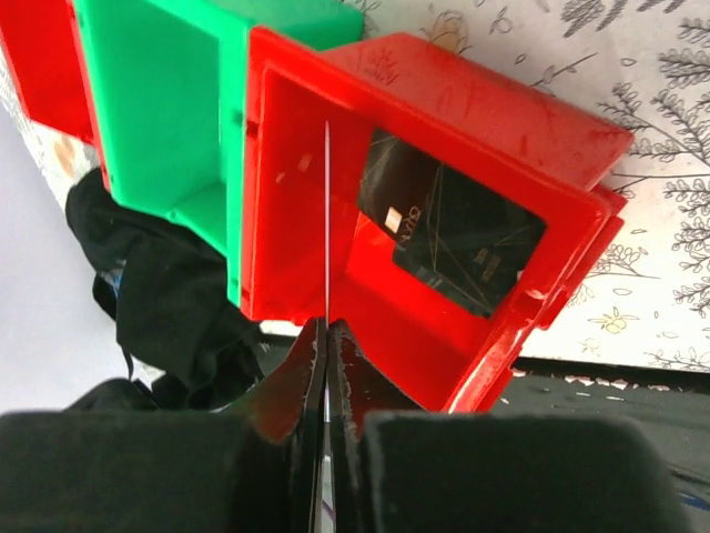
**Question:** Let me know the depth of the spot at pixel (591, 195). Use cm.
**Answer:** Somewhere near 11.4 cm.

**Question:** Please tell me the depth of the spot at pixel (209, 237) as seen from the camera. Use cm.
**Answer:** About 31.0 cm from the camera.

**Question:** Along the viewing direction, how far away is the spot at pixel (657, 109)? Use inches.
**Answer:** Close to 6.4 in.

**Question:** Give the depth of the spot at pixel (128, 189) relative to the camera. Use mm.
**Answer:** It's about 280 mm away.

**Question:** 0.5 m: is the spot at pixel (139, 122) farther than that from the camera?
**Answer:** Nope

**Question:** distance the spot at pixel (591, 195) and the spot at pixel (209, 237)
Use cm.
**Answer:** Somewhere around 24.8 cm.

